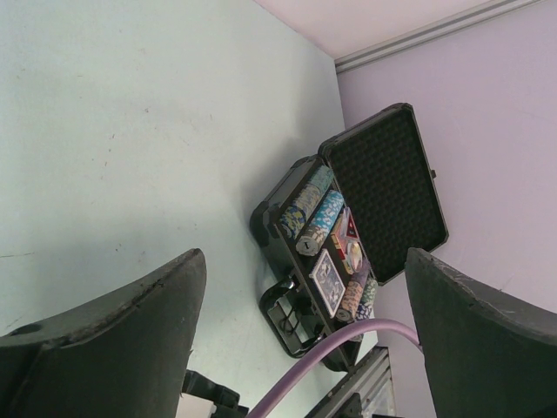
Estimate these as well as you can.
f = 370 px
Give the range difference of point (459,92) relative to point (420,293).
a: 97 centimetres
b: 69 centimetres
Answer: b
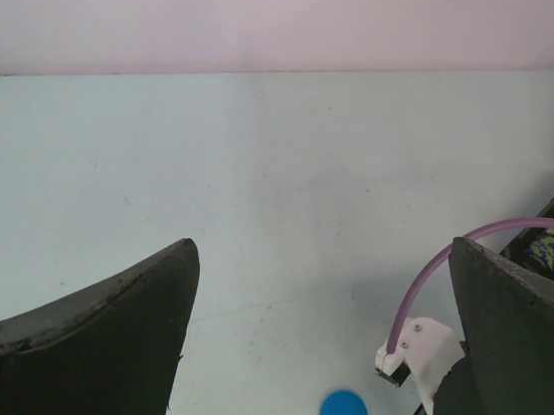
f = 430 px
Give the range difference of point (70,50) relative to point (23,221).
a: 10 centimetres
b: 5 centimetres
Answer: a
